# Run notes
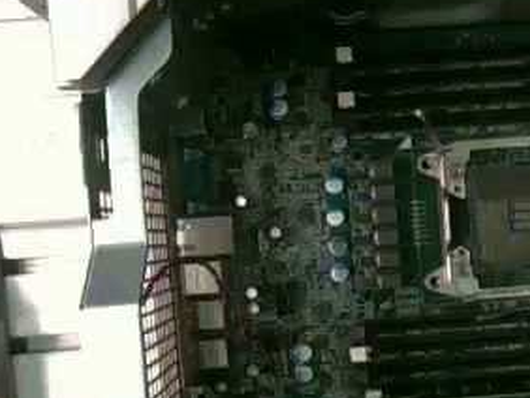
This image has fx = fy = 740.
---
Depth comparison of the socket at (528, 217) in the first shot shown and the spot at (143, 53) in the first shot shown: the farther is the socket at (528, 217) in the first shot shown.
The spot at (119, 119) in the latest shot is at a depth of 22 centimetres.
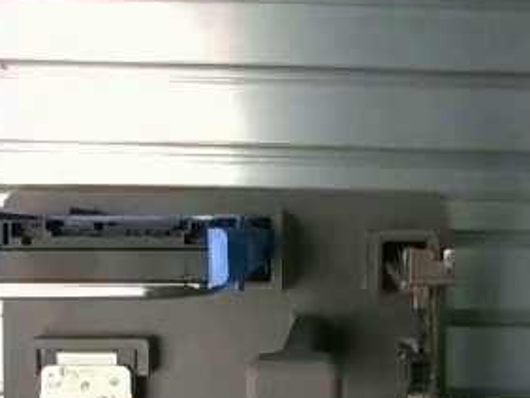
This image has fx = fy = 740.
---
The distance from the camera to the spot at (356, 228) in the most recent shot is 36 centimetres.
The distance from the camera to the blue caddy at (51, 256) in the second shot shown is 22 centimetres.
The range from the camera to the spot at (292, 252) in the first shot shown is 35 centimetres.
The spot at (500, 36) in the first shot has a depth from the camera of 35 centimetres.
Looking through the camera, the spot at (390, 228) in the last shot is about 36 centimetres away.
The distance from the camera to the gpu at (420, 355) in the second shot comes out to 30 centimetres.
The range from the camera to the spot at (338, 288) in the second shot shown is 36 centimetres.
